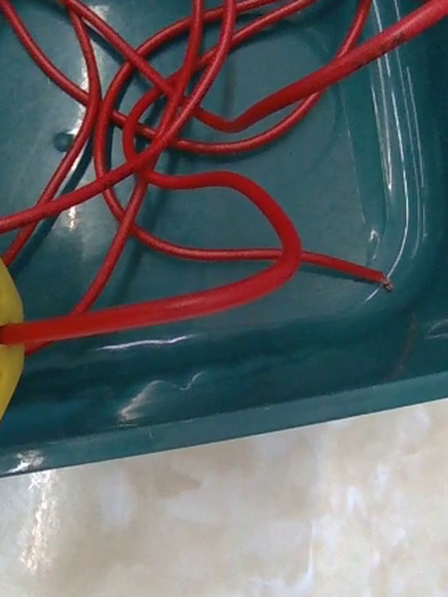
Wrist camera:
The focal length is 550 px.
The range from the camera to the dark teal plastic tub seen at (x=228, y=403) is 11.3 centimetres.
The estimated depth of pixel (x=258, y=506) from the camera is 17.0 centimetres.
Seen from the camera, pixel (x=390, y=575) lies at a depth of 17.3 centimetres.
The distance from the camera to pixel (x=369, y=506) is 17.4 centimetres.
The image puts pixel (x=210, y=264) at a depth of 16.8 centimetres.
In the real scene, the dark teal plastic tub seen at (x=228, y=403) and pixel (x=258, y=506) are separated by 7.3 centimetres, point to point.
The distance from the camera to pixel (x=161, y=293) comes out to 16.5 centimetres.
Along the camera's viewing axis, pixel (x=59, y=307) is 16.1 centimetres out.
